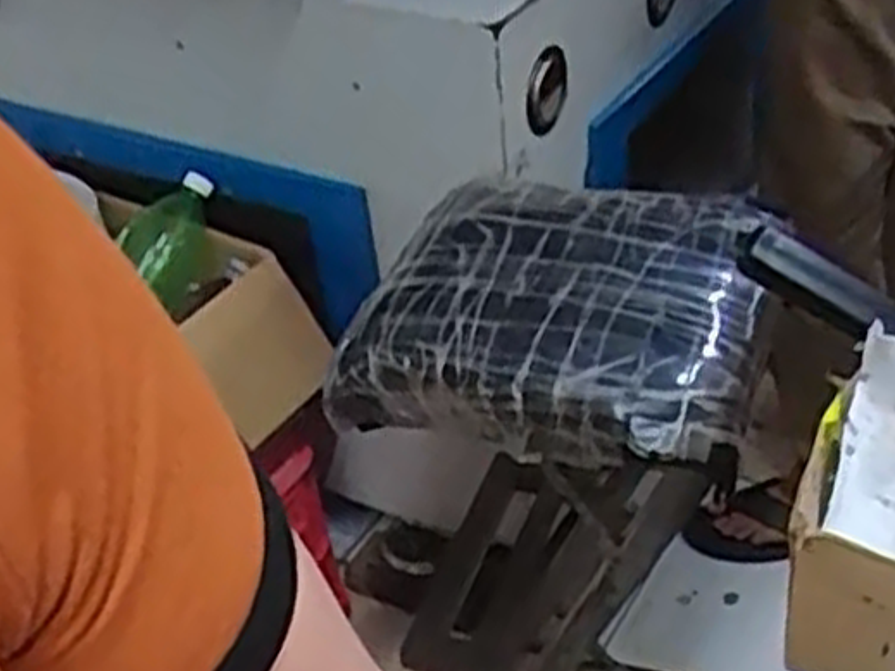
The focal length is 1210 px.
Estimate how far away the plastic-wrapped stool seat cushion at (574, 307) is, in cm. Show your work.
Edges: (341, 337), (765, 365)
Real size: about 33.0 cm
Size in pixels = sqrt((765 - 341)^2 + (365 - 337)^2) = 425 px
Depth = focal length * real size / size in pixels = 1210 * 33.0 / 425 = 94.0 cm
